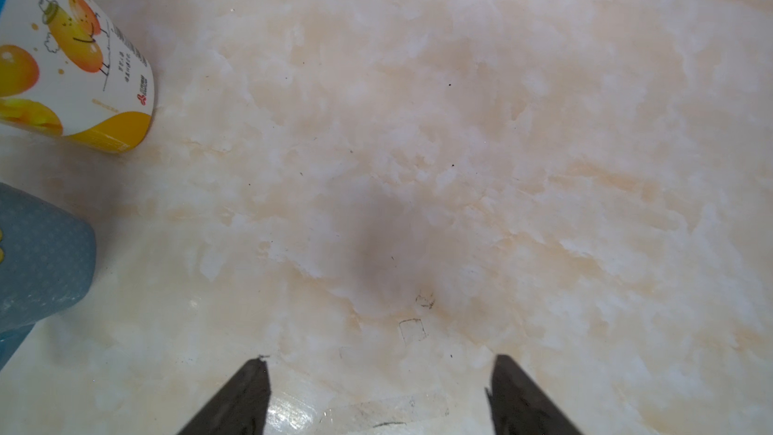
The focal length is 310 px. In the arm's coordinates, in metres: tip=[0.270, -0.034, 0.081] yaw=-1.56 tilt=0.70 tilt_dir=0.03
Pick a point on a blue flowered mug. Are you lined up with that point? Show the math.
Blue flowered mug: pixel (8, 252)
Where the gripper would land, going straight down: (375, 338)
Offset right in the picture ≈ -0.148 m
Offset up in the picture ≈ 0.039 m
Picture right, in the arm's axes = (cos(yaw), sin(yaw)) = (cos(-1.56), sin(-1.56)) = (0.011, -1.000)
Picture up, in the arm's axes = (-sin(yaw), cos(yaw)) = (1.000, 0.011)
Move = offset right · picture right + offset up · picture up = -0.148 · (0.011, -1.000) + 0.039 · (1.000, 0.011) = (0.037, 0.148) m
Goal = tip + move = (0.270, -0.034) + (0.037, 0.148) = (0.307, 0.114) m
Length of the move = √(0.037² + 0.148²) = 0.153 m
Lined up (within 0.02 m)? 0.153 ≥ 0.02, so no
